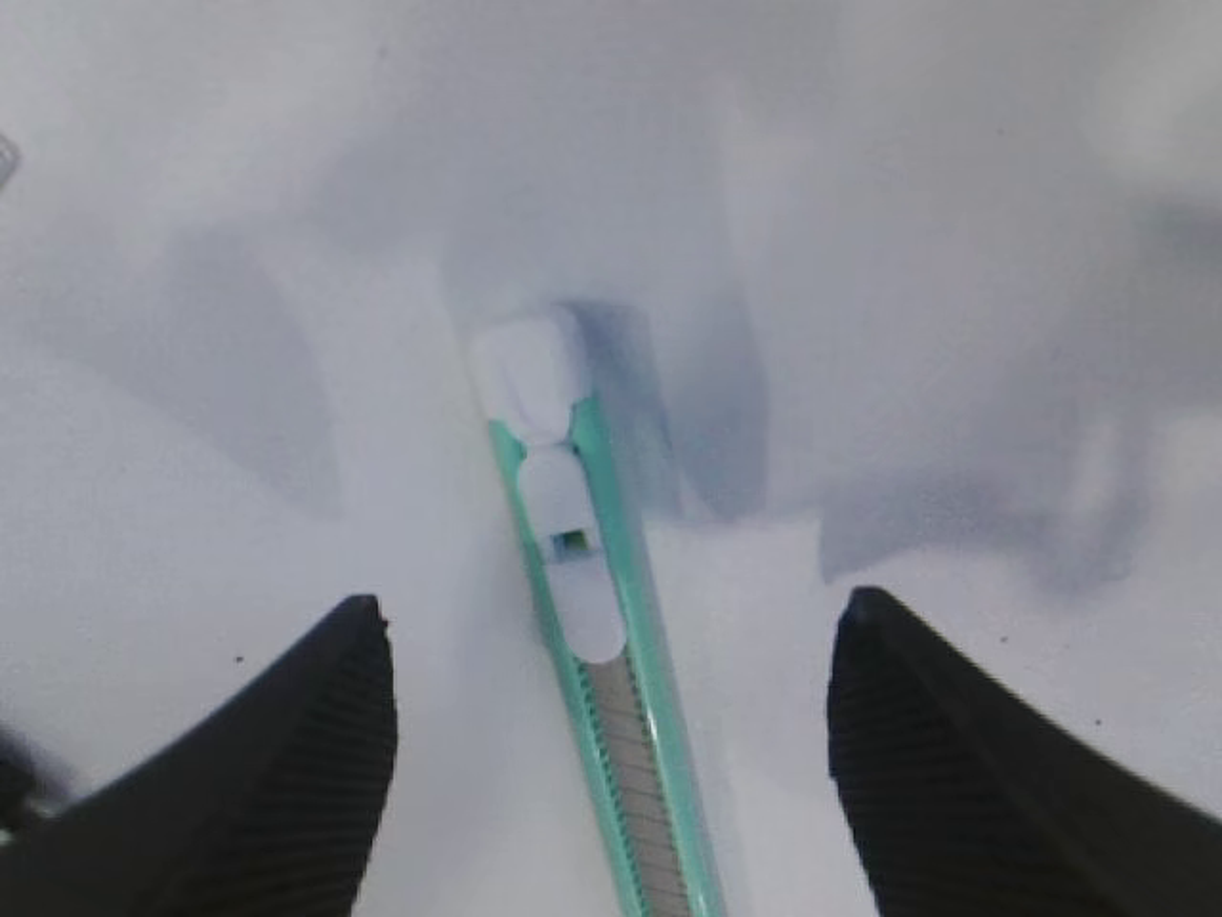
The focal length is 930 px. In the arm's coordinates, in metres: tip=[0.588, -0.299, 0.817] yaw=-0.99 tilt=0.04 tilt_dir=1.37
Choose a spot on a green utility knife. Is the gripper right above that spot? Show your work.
Green utility knife: at (583, 549)
Spot straight below the gripper: (605, 580)
Error right in the image ≈ -0.004 m
Error up in the image ≈ 0.004 m
Image right, in the arm's axes = (cos(yaw), sin(yaw)) = (cos(-0.99), sin(-0.99)) = (0.549, -0.836)
Image up, in the arm's axes = (-sin(yaw), cos(yaw)) = (0.836, 0.549)
Move = error right * image right + error up * image up = -0.004 * (0.549, -0.836) + 0.004 * (0.836, 0.549) = (0.001, 0.006) m
Target = tip + move = (0.588, -0.299) + (0.001, 0.006) = (0.589, -0.293) m
Distance to move = sqrt(0.001^2 + 0.006^2) = 0.006 m
Lined up (within 0.02 m)? 0.006 < 0.02, so yes
